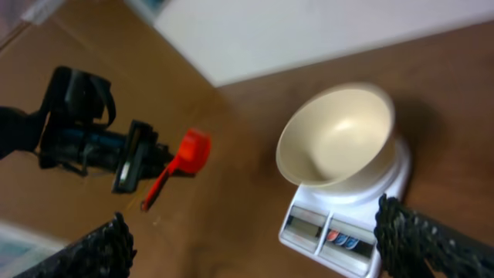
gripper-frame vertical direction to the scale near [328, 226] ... down
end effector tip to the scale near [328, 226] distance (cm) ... 29.9
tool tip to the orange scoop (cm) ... 26.8
